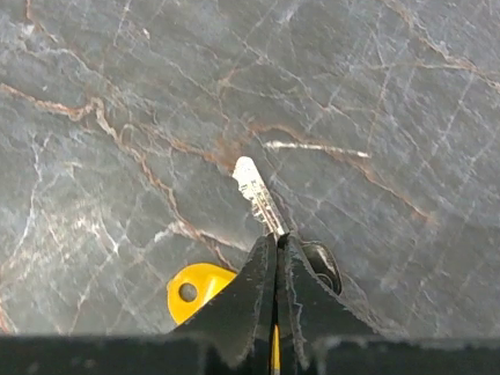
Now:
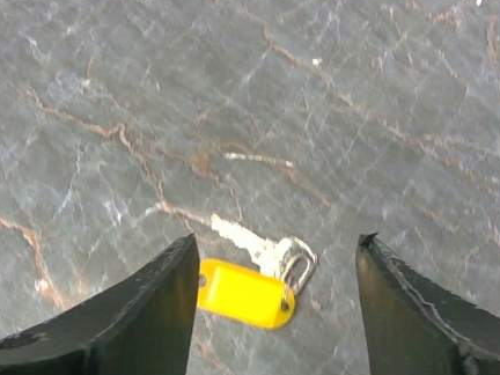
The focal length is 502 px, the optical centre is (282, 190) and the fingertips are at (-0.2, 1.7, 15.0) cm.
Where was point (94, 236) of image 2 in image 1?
[81, 279]
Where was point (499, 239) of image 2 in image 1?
out of view
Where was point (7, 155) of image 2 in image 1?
out of view
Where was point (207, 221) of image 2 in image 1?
[249, 247]
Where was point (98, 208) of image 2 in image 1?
[82, 236]
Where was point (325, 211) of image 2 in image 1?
[420, 223]
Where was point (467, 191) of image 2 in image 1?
out of view
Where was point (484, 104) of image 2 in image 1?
out of view
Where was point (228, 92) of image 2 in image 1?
[260, 40]
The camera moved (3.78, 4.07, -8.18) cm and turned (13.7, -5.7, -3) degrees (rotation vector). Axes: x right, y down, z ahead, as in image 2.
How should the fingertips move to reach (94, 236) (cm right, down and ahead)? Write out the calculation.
Match in image 1: (81, 279)
Lens distortion: small
Corrected for the turn = (81, 279) rotated by (-13.7, 5.7, 3) degrees = (117, 395)
Shift in y = 395 − 236 = 159 px
Pixels from centre = 395 − 190 = 205 px
Depth = (focal length × move down − pixels from centre × move ahead) ÷ shift = (502 × 4.07 − 205 × (-8.18)) ÷ 159 = (2043.14 − (-1676.9)) ÷ 159 = 3720.04 ÷ 159 = 23.4 cm
Right of the camera = (x − centre x) × depth ÷ focal length = (94 − 282) × 23.4 ÷ 502 = -8.8 cm
Down from the camera = (y − centre y) × depth ÷ focal length = (236 − 190) × 23.4 ÷ 502 = 2.1 cm
From the fingertips = (right, down, depth) − fingertips = (-8.8, 2.1, 23.4) − (-0.2, 1.7, 15.0) = (-8.6, 0.4, 8.4) cm
Between the fingers? no
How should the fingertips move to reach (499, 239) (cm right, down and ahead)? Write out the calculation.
Match in image 1: out of view, so can't triangulate
Estimated depth ≈ 21.9 cm
Right of the camera = (x − centre x) × depth ÷ focal length = (499 − 282) × 21.9 ÷ 502 = 9.5 cm
Down from the camera = (y − centre y) × depth ÷ focal length = (239 − 190) × 21.9 ÷ 502 = 2.1 cm
From the fingertips = (right, down, depth) − fingertips = (9.5, 2.1, 21.9) − (-0.2, 1.7, 15.0) = (9.7, 0.4, 6.9) cm
Between the fingers? no
